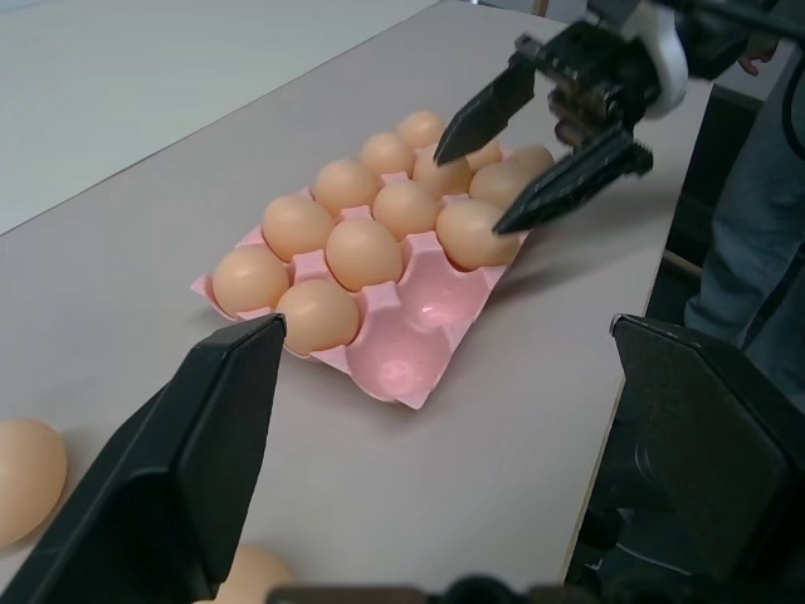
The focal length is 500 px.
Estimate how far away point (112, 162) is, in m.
0.368
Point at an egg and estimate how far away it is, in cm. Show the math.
Position in the image: (32, 447)
Endpoints: (33, 419), (33, 530)
Span in the image = 530 - 419 = 111 px
True span ≈ 4.1 cm
Depth = focal length × true span / span in the image = 500 × 4.1 / 111 = 18.5 cm
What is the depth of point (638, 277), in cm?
31.4
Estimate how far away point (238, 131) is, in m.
0.411
